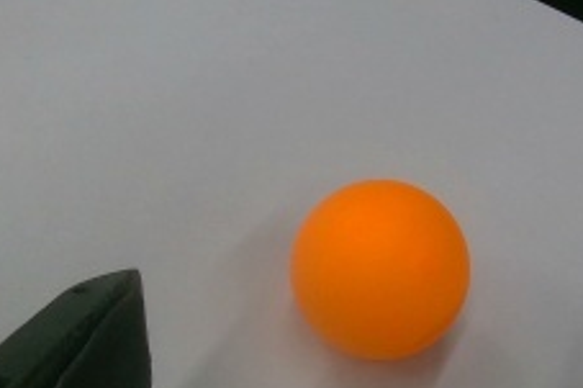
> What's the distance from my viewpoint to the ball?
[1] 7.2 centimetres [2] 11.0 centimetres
[2] 11.0 centimetres
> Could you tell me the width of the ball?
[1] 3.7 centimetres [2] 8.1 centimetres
[1] 3.7 centimetres
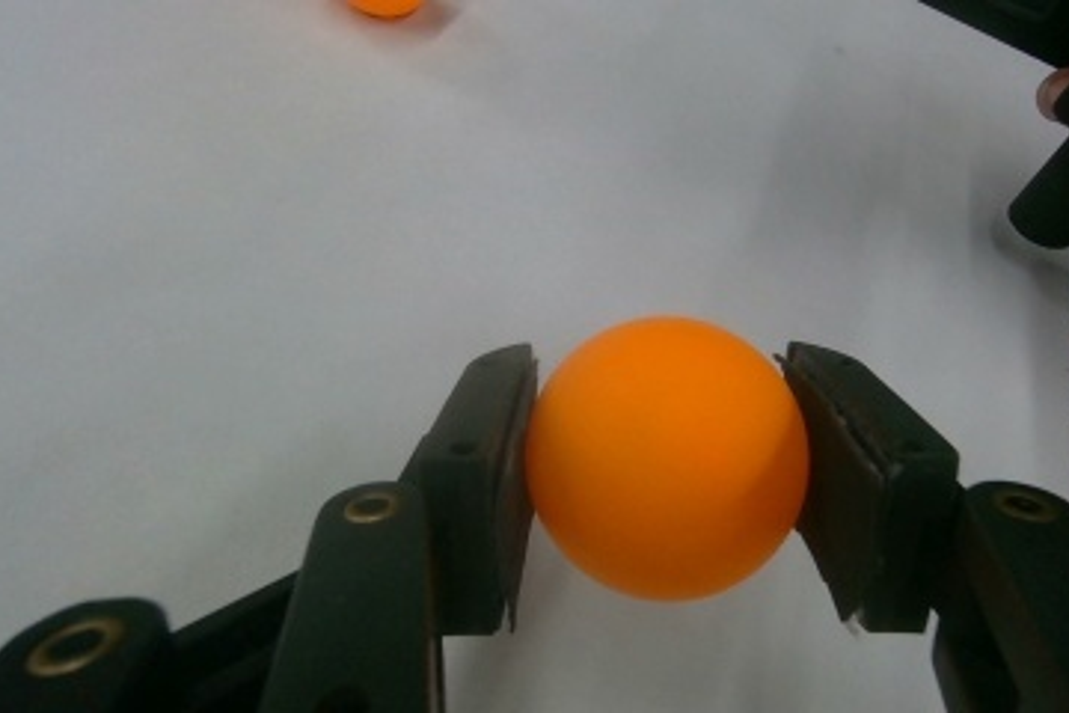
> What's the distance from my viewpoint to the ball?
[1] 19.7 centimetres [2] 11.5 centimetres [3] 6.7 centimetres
[3] 6.7 centimetres
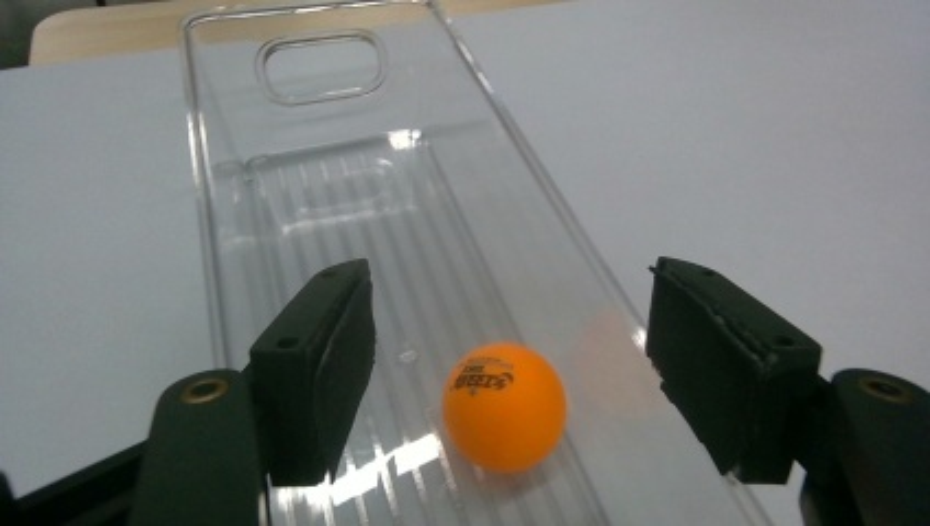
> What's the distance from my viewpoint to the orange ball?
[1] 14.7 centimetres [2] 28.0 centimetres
[1] 14.7 centimetres
